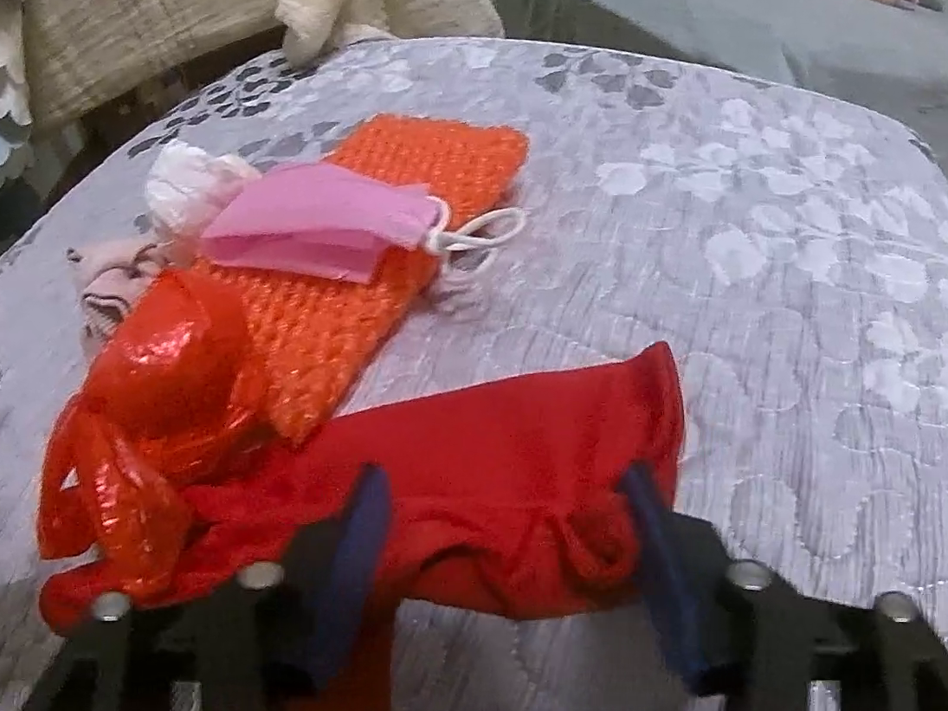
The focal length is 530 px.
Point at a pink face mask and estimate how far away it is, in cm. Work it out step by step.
Location: (322, 221)
Endpoints: (355, 282), (369, 178)
Apparent size = sqrt((369 - 355)**2 + (282 - 178)**2) = 105 px
Actual size ~ 3.2 cm
Distance = focal length * actual size / apparent size = 530 * 3.2 / 105 = 16.2 cm
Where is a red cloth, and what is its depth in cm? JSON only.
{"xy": [510, 518], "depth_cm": 11.8}
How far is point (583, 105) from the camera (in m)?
0.260
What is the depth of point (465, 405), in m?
0.142
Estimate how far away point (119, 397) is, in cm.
10.5
